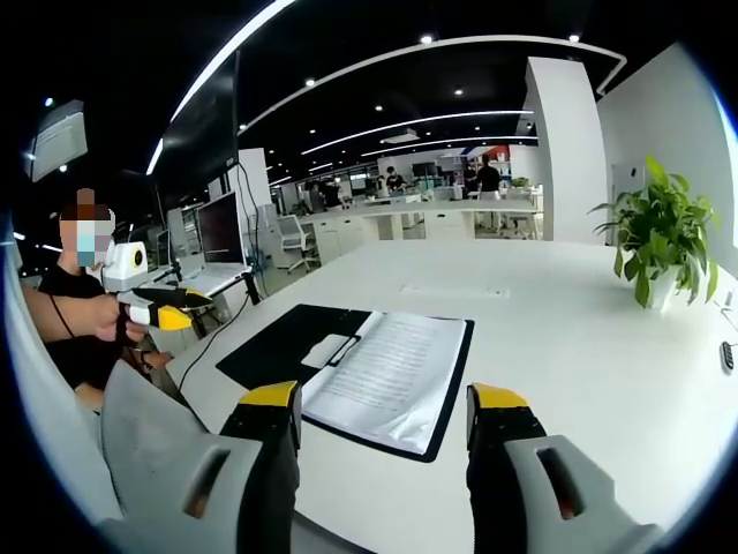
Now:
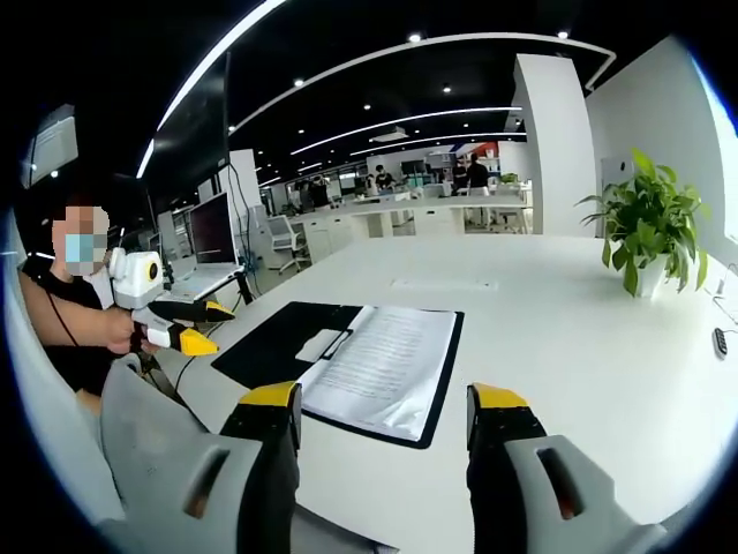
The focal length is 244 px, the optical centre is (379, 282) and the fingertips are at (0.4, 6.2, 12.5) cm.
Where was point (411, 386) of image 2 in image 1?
[418, 396]
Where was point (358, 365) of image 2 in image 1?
[364, 373]
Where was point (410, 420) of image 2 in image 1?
[416, 433]
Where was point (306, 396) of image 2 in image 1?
[310, 403]
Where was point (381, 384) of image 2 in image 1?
[387, 394]
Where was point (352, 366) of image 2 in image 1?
[358, 374]
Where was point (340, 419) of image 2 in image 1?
[345, 429]
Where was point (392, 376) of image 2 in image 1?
[399, 386]
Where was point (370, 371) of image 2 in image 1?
[377, 380]
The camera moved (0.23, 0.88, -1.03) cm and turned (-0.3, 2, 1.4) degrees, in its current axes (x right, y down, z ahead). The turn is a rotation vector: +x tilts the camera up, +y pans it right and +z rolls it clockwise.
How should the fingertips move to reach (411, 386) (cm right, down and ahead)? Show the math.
Same point in image 1: (418, 396)
Lens distortion: small
Corrected for the turn = (418, 396) rotated by (0.3, -2, -1.4) degrees = (412, 393)
Parallax in y = 393 - 386 = 7 px, too small to triangulate
Estimated depth: about 31.7 cm
Right of the camera: about 4.4 cm
Down from the camera: about 14.5 cm
Offset = (right, down, depth) - fingertips = (4.4, 14.5, 31.7) - (0.4, 6.2, 12.5) = (4.0, 8.3, 19.2) cm
If I closed now, would that point be between the fingertips? no
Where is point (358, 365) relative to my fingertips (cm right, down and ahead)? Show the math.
Same point in image 1: (364, 373)
Lens distortion: small
Corrected for the turn = (364, 373) rotated by (0.3, -2, -1.4) degrees = (358, 372)
Parallax in y = 372 - 365 = 7 px, too small to triangulate
Estimated depth: about 37.6 cm
Right of the camera: about -3.5 cm
Down from the camera: about 13.4 cm
Offset = (right, down, depth) - fingertips = (-3.5, 13.4, 37.6) - (0.4, 6.2, 12.5) = (-3.9, 7.2, 25.1) cm
If I closed now, would that point be between the fingertips? no
